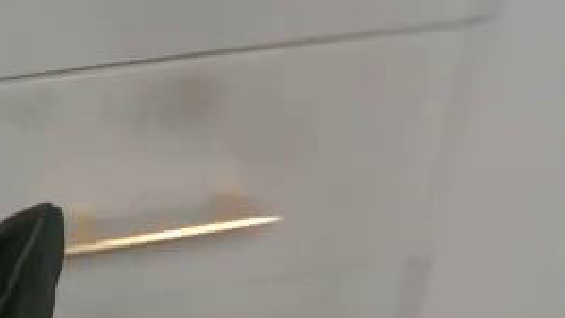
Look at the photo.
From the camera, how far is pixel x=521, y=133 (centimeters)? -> 51.5 centimeters
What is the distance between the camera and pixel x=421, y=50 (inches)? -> 17.0 inches
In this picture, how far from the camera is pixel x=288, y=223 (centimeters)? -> 52.5 centimeters
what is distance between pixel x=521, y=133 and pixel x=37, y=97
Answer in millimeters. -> 333 millimeters
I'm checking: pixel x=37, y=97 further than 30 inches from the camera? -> No
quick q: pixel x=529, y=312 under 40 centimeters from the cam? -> No
